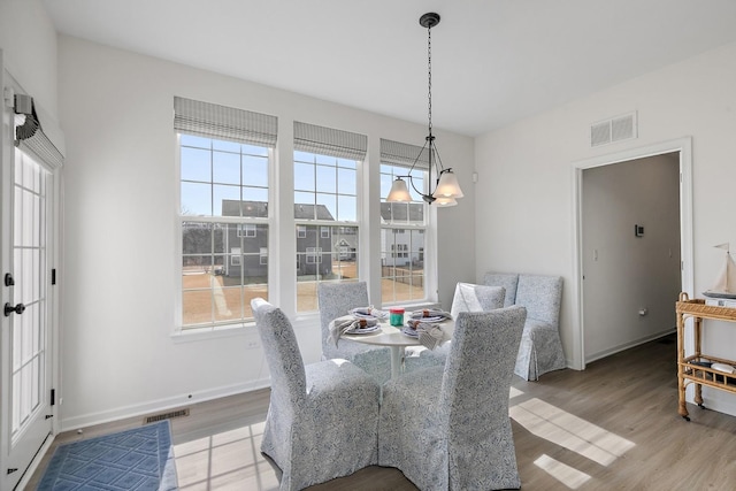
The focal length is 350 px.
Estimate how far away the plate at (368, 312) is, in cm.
261.6
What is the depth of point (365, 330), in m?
2.184
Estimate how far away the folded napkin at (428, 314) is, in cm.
254.5
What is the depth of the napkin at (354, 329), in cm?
223.4
